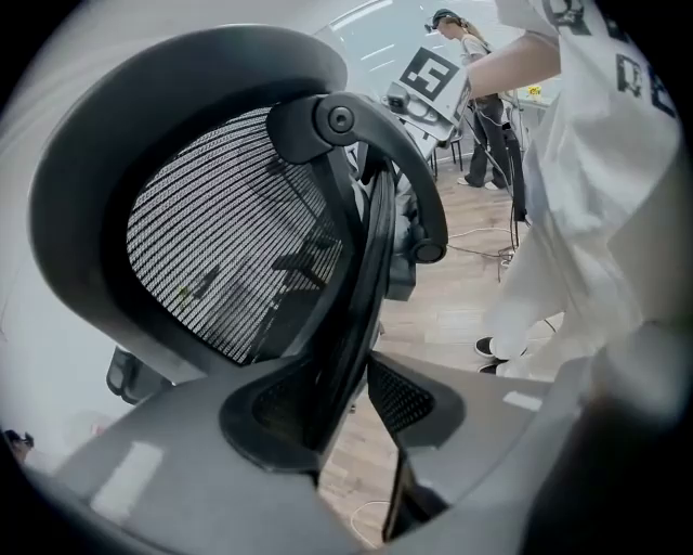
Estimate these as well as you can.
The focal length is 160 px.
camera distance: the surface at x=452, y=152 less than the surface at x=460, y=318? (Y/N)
N
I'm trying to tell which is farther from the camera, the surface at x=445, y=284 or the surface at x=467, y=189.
Looks like the surface at x=467, y=189.
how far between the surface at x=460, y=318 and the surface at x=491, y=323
They're about 181 millimeters apart.
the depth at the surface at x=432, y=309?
956 millimeters.
